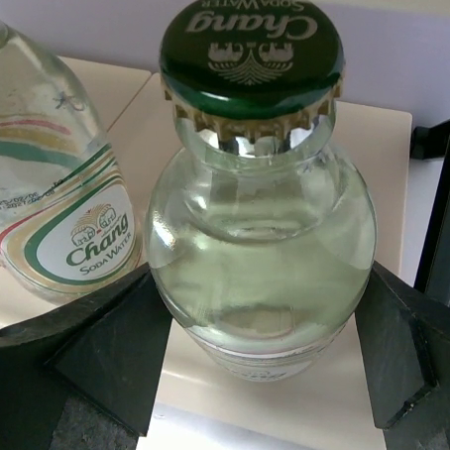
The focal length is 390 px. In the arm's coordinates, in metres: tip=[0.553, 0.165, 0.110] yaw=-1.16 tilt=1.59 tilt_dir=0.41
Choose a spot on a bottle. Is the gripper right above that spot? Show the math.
Bottle: pixel (260, 230)
Going straight down, the gripper lands at: (267, 343)
Offset right in the picture ~ 0.002 m
Offset up in the picture ~ -0.031 m (measured parallel to the ground, though from here the point appears above the landing spot)
Picture right, in the arm's axes = (cos(yaw), sin(yaw)) = (cos(-1.16), sin(-1.16)) = (0.399, -0.917)
Picture up, in the arm's axes = (-sin(yaw), cos(yaw)) = (0.917, 0.399)
Move = offset right * picture right + offset up * picture up = 0.002 * (0.399, -0.917) + (-0.031) * (0.917, 0.399) = (-0.028, -0.014) m
New position = tip + move = (0.553, 0.165) + (-0.028, -0.014) = (0.525, 0.151) m
Length of the move = sqrt((-0.028)**2 + (-0.014)**2) = 0.031 m
Lined up (within 0.02 m)? 0.031 >= 0.02, so no
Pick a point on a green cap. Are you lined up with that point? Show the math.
Green cap: pixel (244, 56)
Going straight down, the gripper lands at: (267, 343)
Offset right in the picture ~ -0.001 m
Offset up in the picture ~ -0.024 m (measured parallel to the ground, though from here the point appears above the landing spot)
Picture right, in the arm's axes = (cos(yaw), sin(yaw)) = (cos(-1.16), sin(-1.16)) = (0.399, -0.917)
Picture up, in the arm's axes = (-sin(yaw), cos(yaw)) = (0.917, 0.399)
Move = offset right * picture right + offset up * picture up = -0.001 * (0.399, -0.917) + (-0.024) * (0.917, 0.399) = (-0.022, -0.009) m
New position = tip + move = (0.553, 0.165) + (-0.022, -0.009) = (0.531, 0.156) m
Length of the move = sqrt((-0.022)**2 + (-0.009)**2) = 0.024 m
Lined up (within 0.02 m)? 0.024 >= 0.02, so no
